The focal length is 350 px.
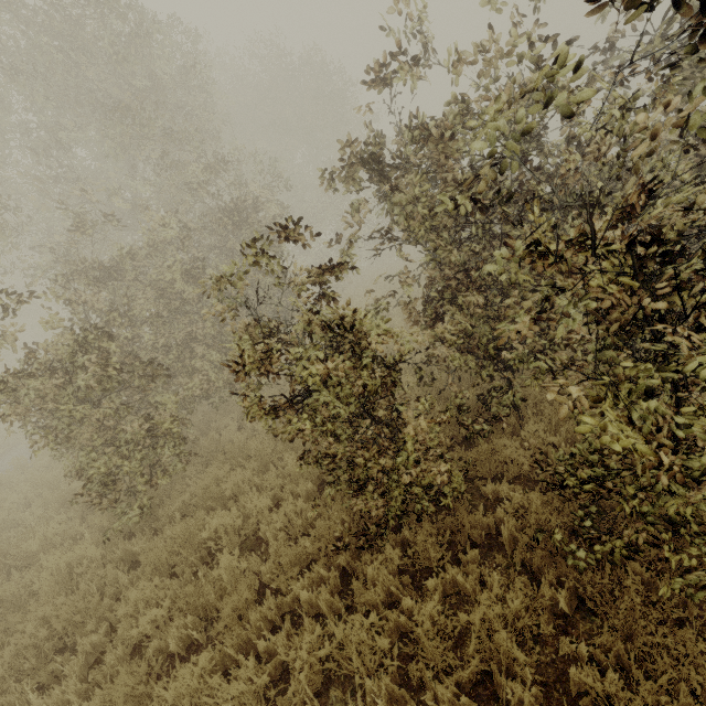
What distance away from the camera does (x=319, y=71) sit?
71.3ft

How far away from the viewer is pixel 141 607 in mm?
4496

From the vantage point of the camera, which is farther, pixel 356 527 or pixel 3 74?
pixel 3 74

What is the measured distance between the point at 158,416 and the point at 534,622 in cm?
610

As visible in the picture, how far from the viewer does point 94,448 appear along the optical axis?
6.20 meters

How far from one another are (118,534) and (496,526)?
6.35m

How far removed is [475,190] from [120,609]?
6.71m

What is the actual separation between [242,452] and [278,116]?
20605mm

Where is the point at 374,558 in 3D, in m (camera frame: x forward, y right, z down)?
(4.36, 0.27, 2.54)

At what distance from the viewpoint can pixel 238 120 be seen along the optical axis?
22016 mm

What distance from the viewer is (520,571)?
3.92 metres

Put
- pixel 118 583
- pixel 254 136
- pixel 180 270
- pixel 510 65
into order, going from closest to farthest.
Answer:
pixel 510 65 < pixel 118 583 < pixel 180 270 < pixel 254 136

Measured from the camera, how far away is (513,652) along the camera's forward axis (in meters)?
3.03

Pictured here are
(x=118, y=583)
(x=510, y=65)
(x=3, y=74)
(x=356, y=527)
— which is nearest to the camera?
(x=510, y=65)

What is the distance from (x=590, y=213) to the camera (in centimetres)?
164

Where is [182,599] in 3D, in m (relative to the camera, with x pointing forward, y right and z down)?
(4.44, -2.14, 3.10)

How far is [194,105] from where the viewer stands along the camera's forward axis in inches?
509

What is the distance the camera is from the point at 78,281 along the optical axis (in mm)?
7586

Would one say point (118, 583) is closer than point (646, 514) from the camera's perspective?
No

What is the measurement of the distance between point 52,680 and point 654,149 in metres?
7.29

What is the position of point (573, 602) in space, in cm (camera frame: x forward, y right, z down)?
(342, 213, 242)

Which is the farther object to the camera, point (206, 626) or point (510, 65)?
point (206, 626)

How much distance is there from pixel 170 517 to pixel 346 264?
5.68 meters
